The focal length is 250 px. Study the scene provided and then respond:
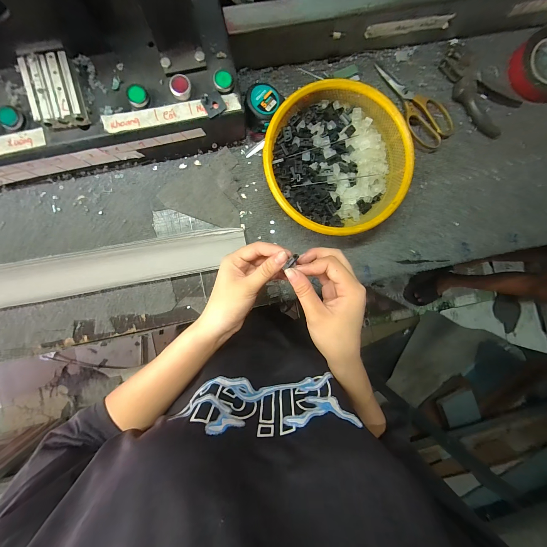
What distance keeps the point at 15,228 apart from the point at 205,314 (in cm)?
41.1

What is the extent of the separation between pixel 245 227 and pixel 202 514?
0.374 m

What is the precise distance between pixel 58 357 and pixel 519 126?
2107 millimetres

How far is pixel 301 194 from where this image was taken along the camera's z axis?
1.310ft

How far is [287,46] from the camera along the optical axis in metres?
0.405

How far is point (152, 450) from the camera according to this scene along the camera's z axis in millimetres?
182

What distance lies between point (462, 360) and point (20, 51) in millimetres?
1435

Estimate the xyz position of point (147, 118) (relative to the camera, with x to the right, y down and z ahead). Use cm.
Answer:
(-18.0, -22.3, 34.5)

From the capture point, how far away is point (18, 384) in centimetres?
142.9

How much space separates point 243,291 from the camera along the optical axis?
0.265m

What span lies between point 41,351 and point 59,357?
132.1 cm

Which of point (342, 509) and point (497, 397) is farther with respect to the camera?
point (497, 397)

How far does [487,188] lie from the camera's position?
1.640 feet

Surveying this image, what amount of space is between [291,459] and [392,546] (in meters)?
0.077

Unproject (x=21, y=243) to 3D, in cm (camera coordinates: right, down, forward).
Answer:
(-43.5, -5.1, 41.7)

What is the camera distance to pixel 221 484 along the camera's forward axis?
0.575 ft

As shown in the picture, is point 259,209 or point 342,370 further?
point 259,209

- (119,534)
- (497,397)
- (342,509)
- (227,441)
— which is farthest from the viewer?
(497,397)

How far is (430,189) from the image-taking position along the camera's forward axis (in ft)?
1.560

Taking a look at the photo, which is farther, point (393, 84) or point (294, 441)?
point (393, 84)

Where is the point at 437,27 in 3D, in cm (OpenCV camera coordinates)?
(29.4, -44.2, 43.7)

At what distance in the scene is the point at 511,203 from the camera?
0.508 metres

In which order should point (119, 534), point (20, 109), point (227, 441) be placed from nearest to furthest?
1. point (119, 534)
2. point (227, 441)
3. point (20, 109)
